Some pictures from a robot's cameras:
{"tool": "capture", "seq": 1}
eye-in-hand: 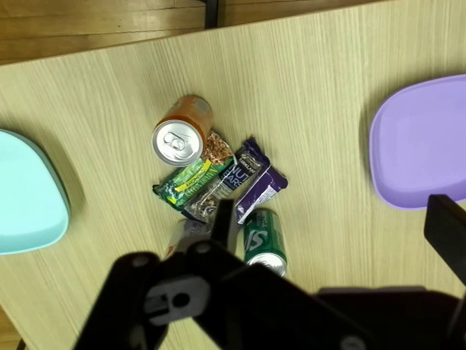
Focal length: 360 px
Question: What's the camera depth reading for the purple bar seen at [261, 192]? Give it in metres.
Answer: about 0.493 m

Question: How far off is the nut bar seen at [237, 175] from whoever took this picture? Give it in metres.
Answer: about 0.486 m

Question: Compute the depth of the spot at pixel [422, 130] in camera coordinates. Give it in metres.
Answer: about 0.463 m

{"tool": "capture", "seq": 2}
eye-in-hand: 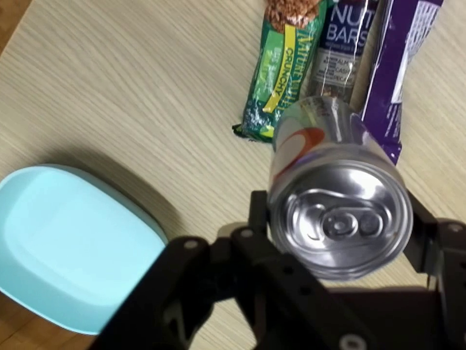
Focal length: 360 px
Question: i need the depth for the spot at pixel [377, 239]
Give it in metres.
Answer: about 0.136 m

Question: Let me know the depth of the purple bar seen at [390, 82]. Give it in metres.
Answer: about 0.254 m

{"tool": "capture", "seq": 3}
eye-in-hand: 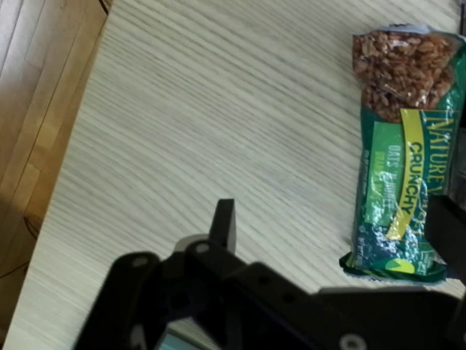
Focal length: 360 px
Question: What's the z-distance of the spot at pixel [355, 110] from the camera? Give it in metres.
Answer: about 0.180 m

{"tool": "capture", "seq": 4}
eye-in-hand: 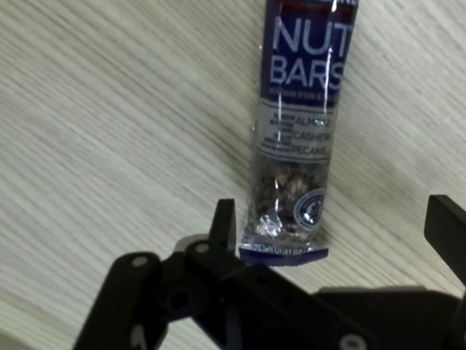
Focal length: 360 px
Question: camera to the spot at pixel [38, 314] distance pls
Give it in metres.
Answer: about 0.213 m

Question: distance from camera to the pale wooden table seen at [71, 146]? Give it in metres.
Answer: about 0.175 m

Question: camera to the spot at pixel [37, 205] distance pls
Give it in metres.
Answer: about 0.188 m

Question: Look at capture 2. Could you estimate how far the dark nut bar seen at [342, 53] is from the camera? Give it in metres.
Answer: about 0.257 m

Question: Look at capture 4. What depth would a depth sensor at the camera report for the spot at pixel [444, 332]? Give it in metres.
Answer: about 0.079 m

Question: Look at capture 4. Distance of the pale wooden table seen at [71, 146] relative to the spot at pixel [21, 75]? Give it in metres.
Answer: about 0.035 m

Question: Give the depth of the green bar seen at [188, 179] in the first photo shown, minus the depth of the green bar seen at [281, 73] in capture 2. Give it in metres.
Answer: 0.218 m

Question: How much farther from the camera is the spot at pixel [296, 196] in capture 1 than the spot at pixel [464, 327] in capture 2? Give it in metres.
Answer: 0.447 m

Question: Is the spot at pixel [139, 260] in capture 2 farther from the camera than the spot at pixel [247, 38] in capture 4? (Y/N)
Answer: Y

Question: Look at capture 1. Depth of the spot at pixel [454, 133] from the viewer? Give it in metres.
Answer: about 0.460 m

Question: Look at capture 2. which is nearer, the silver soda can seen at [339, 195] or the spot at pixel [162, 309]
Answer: the spot at pixel [162, 309]

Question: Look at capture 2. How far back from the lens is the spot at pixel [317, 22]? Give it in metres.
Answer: about 0.249 m

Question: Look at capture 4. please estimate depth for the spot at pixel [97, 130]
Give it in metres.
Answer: about 0.171 m

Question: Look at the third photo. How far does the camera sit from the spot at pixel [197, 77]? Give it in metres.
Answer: about 0.199 m

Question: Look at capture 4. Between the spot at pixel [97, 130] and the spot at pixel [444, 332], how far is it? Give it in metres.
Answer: about 0.156 m

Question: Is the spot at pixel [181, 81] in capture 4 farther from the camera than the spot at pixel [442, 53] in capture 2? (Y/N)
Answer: N

